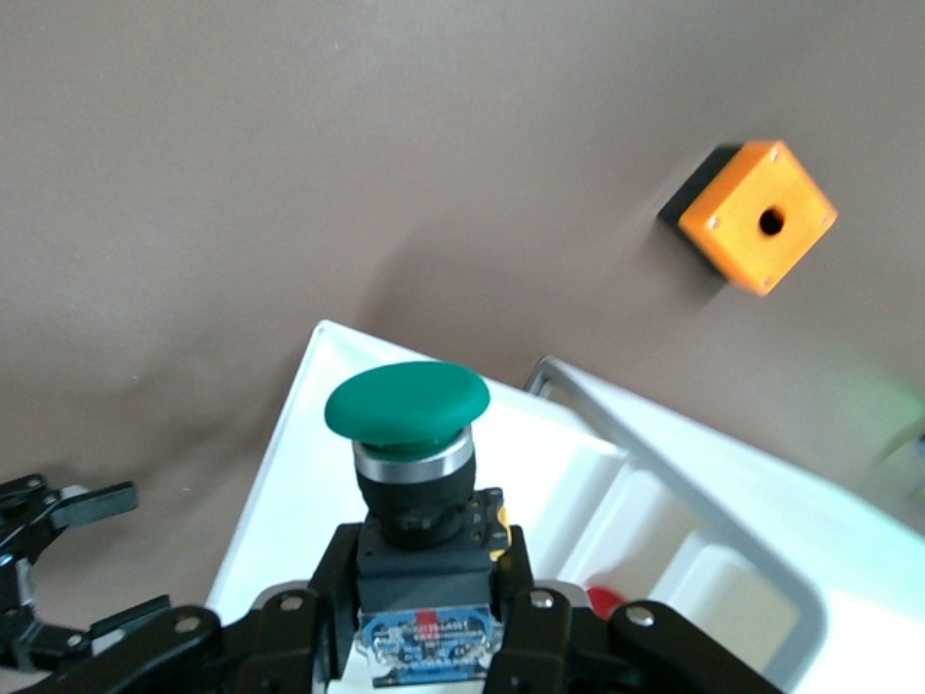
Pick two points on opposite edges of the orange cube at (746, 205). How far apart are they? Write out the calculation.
True span ~ 10.0 cm
Opposite edges: (703, 163), (801, 258)
Apparent span = sqrt((801 - 703)**2 + (258 - 163)**2) = 136 px
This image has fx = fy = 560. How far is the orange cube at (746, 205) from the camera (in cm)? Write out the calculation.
Depth = focal length * true span / apparent span = 560 * 10.0 / 136 = 41.2 cm
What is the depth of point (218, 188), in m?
0.365
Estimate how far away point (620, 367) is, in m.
0.470
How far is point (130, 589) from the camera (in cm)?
45.1
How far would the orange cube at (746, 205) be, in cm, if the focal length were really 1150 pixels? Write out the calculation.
Depth = focal length * true span / apparent span = 1150 * 10.0 / 136 = 84.6 cm
